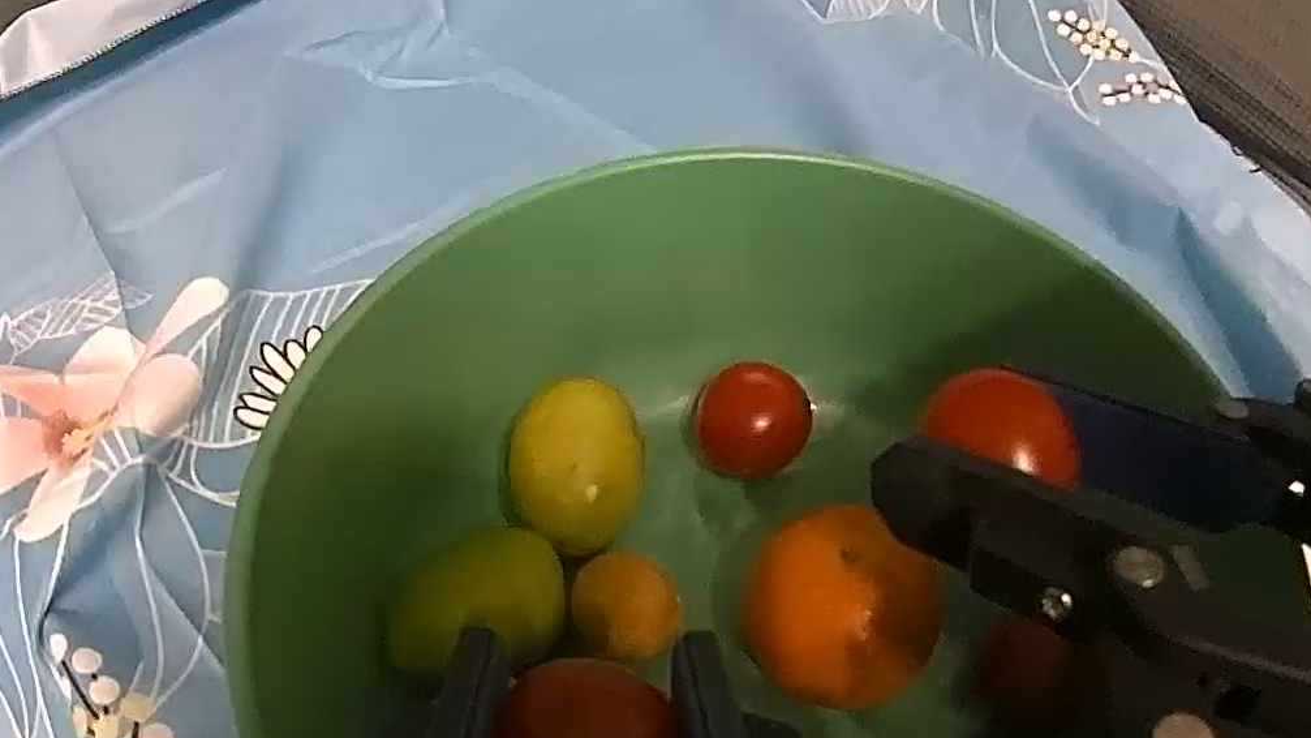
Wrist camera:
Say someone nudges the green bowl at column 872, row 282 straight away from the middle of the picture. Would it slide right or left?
Right

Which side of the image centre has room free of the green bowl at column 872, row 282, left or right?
Left

